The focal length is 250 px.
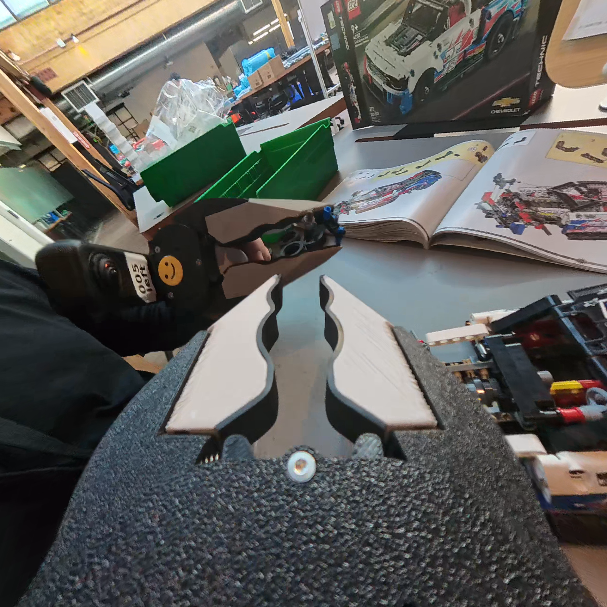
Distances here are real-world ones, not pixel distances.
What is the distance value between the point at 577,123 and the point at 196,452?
1.866ft

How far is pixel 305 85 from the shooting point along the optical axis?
2867mm

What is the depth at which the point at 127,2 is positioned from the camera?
188.78 inches

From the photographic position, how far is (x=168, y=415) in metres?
0.07

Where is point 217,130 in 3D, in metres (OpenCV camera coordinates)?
(-0.222, -0.448, 0.660)

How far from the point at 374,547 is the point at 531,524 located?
0.03m

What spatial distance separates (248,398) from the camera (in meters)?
0.07

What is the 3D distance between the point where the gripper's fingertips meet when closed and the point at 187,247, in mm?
116

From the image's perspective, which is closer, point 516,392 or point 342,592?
point 342,592

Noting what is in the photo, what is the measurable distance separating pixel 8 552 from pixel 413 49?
2.698 ft

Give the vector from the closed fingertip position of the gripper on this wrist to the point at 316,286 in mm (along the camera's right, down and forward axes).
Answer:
(19, -10, 201)

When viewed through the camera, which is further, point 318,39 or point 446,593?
point 318,39

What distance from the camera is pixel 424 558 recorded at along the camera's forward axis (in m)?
0.04

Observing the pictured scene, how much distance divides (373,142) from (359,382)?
701 millimetres

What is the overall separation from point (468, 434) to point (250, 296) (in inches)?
3.52

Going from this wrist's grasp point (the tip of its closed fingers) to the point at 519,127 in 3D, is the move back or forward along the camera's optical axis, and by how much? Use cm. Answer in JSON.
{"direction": "forward", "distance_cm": 25.0}

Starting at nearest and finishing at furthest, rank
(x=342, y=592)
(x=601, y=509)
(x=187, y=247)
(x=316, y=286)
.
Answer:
(x=342, y=592)
(x=601, y=509)
(x=187, y=247)
(x=316, y=286)

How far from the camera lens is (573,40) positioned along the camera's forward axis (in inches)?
11.70

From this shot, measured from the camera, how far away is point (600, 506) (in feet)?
0.39

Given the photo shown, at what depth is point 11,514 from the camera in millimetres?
163

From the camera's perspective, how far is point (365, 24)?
53.2 cm

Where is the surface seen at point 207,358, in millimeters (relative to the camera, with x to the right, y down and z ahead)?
(-31, 18, 82)

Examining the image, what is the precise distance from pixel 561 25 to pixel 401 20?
0.29m

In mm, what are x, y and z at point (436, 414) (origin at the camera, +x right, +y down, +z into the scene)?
(35, 29, 66)

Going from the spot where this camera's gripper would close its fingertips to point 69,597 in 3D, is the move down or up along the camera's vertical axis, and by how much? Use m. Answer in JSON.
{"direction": "down", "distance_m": 0.057}

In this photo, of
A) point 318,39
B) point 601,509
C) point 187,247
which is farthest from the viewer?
point 318,39

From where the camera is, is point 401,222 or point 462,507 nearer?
point 462,507
